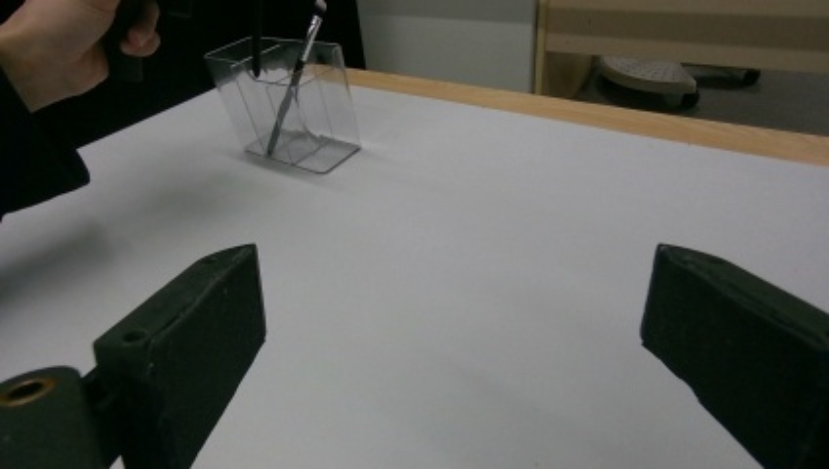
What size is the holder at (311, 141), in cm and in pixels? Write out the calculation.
True size ≈ 12.8 cm
Edge pixels: (270, 38), (296, 164)
Apparent size = √((296 − 270)² + (164 − 38)²) = 129 px
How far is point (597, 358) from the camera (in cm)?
22.1
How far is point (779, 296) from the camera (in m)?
0.07
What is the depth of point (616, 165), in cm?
35.5
